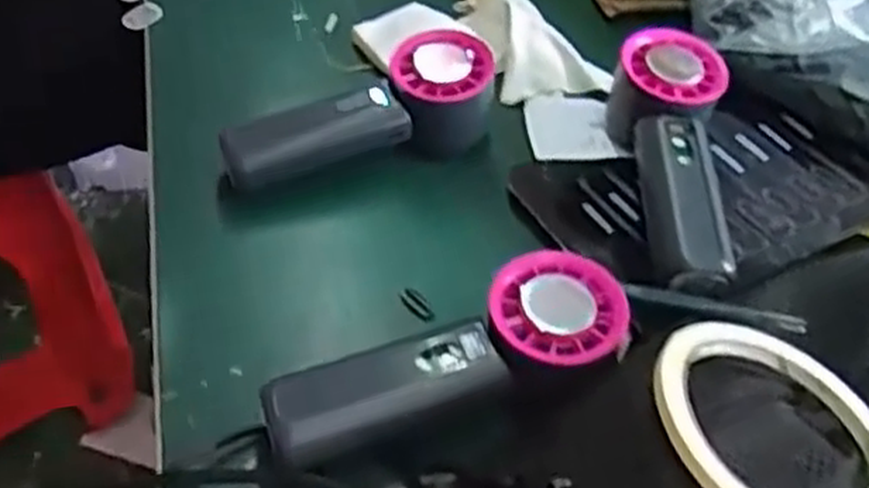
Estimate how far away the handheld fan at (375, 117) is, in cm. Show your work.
Endpoints: (220, 136), (494, 84)
True span ~ 15.3 cm
Span in the image = sqrt((494 - 220)**2 + (136 - 84)**2) = 279 px
Focal length ~ 900 px
Distance from the camera = focal length * true span / span in the image = 900 * 15.3 / 279 = 49.4 cm
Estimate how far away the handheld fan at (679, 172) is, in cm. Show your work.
Endpoints: (667, 27), (676, 287)
True span ~ 13.8 cm
Span in the image = sqrt((676 - 667)**2 + (287 - 27)**2) = 260 px
Distance from the camera = focal length * true span / span in the image = 900 * 13.8 / 260 = 47.8 cm
